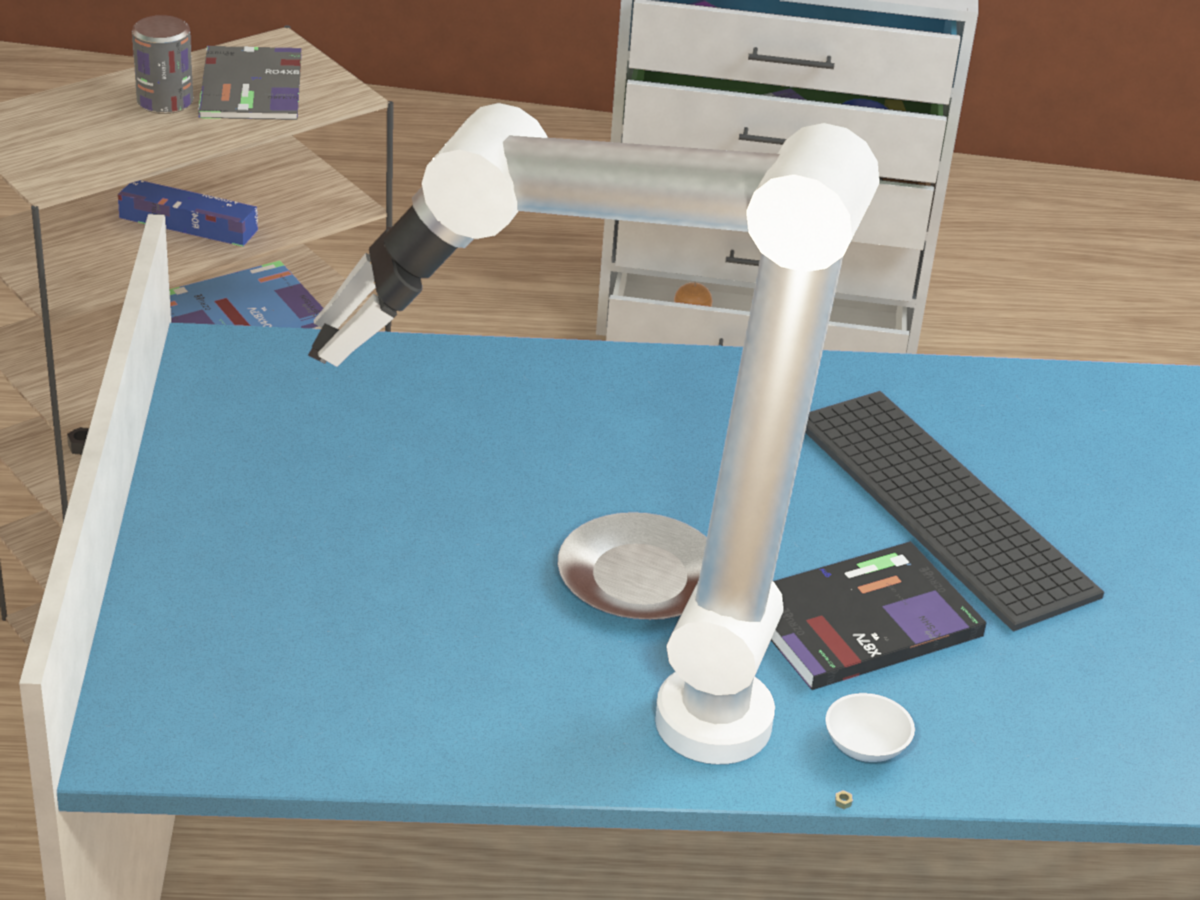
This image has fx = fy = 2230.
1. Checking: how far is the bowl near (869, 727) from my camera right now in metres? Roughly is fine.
Approx. 2.3 m.
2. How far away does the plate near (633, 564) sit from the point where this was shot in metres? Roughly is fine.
Approx. 2.5 m.
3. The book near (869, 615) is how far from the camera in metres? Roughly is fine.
Approx. 2.4 m.
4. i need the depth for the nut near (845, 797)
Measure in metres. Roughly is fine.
Approx. 2.2 m.
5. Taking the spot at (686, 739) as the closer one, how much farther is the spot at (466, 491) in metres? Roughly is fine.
Approx. 0.3 m.
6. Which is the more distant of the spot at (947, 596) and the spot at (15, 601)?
The spot at (15, 601).
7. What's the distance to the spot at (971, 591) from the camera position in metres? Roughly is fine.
Approx. 2.5 m.
